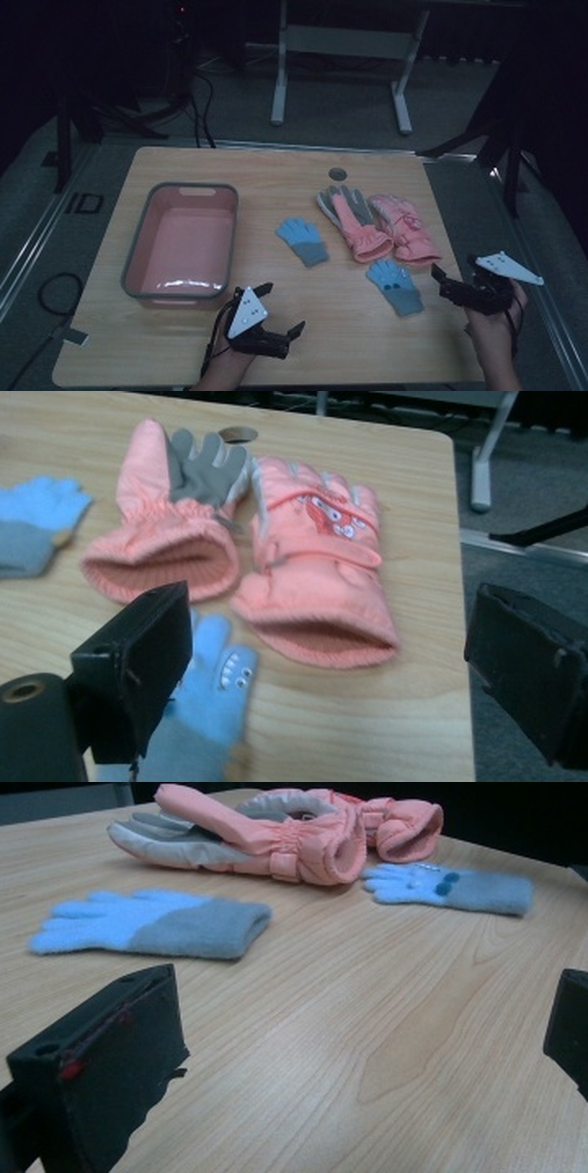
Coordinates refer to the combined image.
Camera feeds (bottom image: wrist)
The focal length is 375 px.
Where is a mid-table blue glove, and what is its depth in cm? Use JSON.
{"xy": [152, 923], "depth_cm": 22.7}
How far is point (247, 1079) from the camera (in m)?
0.153
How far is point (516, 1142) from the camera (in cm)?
13.7
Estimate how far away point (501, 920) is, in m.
0.283
